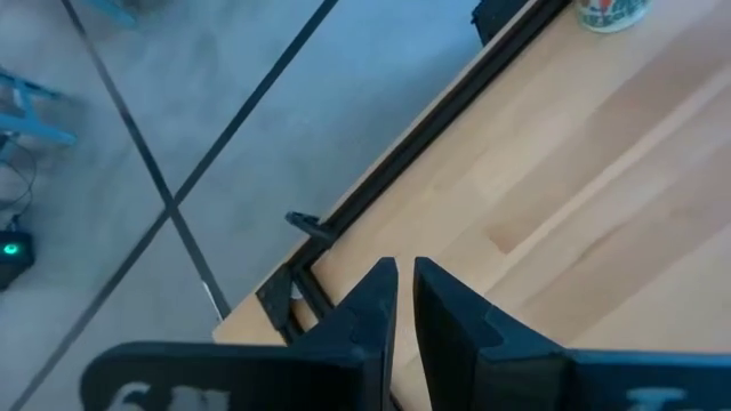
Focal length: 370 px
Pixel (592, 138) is 0 inches above the table.
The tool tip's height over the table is 11 inches.
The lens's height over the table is 16 inches.
